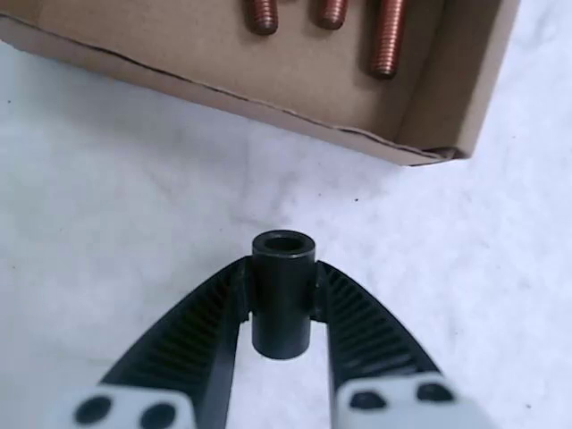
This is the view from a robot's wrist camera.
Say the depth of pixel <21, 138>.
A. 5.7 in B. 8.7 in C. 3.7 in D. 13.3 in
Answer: A
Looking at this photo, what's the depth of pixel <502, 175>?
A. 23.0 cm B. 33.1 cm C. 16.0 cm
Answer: C
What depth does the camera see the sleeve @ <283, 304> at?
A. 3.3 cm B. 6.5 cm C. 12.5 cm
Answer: C
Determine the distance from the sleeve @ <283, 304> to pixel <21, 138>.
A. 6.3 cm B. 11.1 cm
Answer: B
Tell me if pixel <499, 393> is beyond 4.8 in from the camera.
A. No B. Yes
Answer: B
